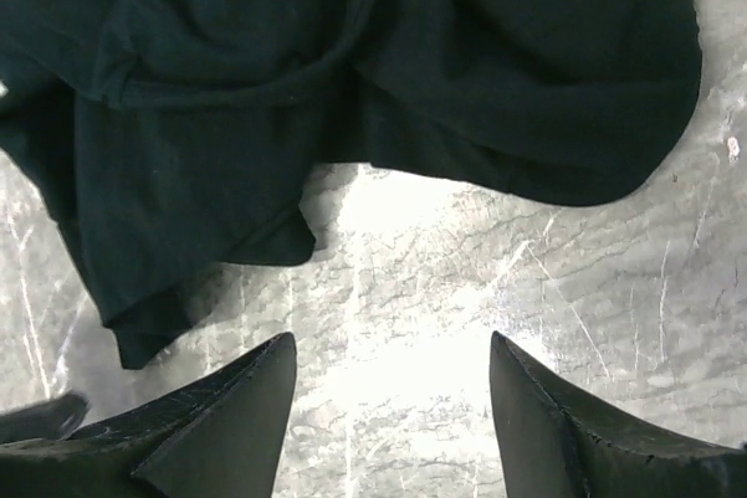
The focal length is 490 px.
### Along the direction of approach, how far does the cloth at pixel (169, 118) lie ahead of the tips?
Still 4 inches.

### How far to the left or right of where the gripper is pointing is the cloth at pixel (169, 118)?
Something like 4 inches left.

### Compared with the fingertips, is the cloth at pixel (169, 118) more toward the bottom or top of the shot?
The cloth at pixel (169, 118) is closer to the top edge than the fingertips.

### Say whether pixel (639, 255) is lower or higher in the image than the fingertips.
Pixel (639, 255) is higher in the image.

